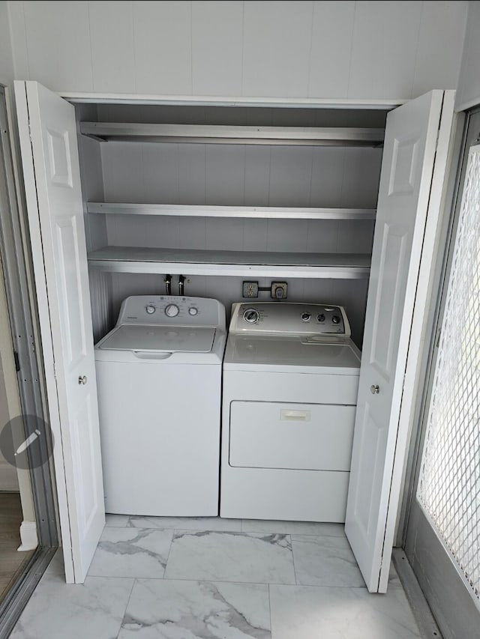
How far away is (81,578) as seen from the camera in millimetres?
1830

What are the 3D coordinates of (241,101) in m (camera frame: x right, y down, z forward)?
(0.01, -0.75, 1.53)

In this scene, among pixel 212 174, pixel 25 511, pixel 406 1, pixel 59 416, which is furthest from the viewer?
pixel 212 174

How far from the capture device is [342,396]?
2.00m

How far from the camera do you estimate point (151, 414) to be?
6.73ft

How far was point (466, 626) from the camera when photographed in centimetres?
146

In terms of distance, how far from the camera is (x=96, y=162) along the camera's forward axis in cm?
228

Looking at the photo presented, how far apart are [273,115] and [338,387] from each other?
1.38 meters

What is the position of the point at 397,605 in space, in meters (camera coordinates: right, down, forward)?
(0.63, 1.14, 1.78)

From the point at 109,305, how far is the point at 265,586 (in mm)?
1589

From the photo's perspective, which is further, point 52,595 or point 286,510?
point 286,510

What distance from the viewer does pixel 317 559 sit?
6.56 feet

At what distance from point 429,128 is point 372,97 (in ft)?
0.97

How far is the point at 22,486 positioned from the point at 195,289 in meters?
1.27

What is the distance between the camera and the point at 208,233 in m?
2.44

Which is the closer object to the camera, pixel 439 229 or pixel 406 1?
pixel 406 1

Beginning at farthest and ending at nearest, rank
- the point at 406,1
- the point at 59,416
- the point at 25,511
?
the point at 25,511 → the point at 59,416 → the point at 406,1

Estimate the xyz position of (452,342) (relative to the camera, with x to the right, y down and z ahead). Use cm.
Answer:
(79, 9, 167)

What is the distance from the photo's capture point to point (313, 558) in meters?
2.00

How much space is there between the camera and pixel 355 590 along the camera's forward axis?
6.05 feet

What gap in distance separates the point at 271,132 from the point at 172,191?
2.33 feet

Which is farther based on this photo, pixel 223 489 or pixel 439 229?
pixel 223 489

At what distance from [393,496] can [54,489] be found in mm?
1416
